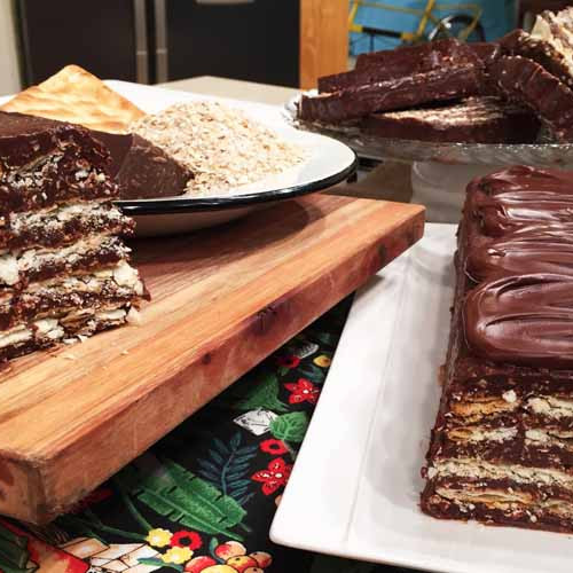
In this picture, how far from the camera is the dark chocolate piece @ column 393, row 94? The camera is separated from the dark chocolate piece @ column 393, row 94 by 34.2 inches.
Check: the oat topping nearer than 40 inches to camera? Yes.
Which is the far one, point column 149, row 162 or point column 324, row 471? Comparing point column 149, row 162 with point column 324, row 471, the object at greater depth is point column 149, row 162.
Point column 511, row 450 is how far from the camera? Along the camera's viewing axis, point column 511, row 450 is 21.4 inches out.
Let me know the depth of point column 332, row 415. From the lens, point column 332, row 415 is about 22.9 inches away.
